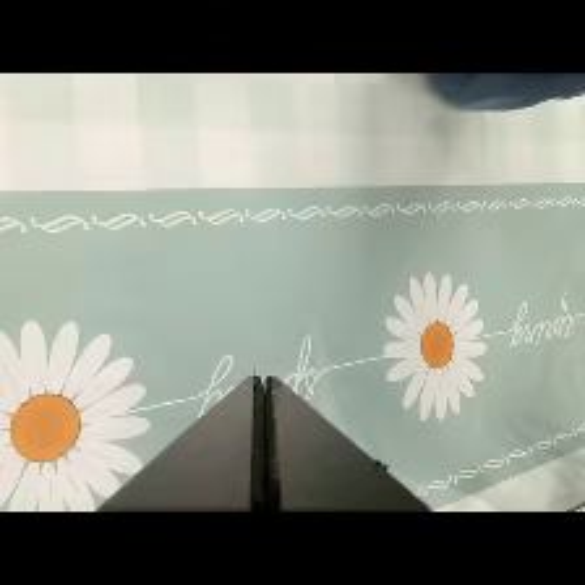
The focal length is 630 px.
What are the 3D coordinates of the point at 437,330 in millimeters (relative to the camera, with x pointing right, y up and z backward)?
(136, -23, -518)

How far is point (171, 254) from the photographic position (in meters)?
0.391

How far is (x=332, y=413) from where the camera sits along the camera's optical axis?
0.456 metres

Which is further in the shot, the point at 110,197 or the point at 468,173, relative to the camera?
the point at 468,173

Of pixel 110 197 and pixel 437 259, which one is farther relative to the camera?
pixel 437 259

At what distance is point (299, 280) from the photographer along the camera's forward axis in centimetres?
44.3

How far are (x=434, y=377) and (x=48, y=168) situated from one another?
335 mm

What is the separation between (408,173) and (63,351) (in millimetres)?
302

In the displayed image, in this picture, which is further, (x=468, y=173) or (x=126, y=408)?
(x=468, y=173)

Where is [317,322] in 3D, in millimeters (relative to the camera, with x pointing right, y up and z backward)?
(32, -14, -451)

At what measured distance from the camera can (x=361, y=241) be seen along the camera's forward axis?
0.476 m

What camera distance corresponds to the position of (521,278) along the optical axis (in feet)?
1.900

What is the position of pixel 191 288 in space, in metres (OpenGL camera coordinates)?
(-0.051, 0.009, -0.398)

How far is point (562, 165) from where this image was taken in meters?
0.617

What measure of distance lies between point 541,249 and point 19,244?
46.9 centimetres

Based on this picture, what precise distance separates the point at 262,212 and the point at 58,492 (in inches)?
8.52

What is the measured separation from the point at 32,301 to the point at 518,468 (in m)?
0.445

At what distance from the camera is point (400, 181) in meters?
0.500

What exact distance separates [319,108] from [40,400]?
278 mm

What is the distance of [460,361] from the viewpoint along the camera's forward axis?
53.2 cm

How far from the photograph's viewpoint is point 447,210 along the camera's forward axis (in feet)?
1.733
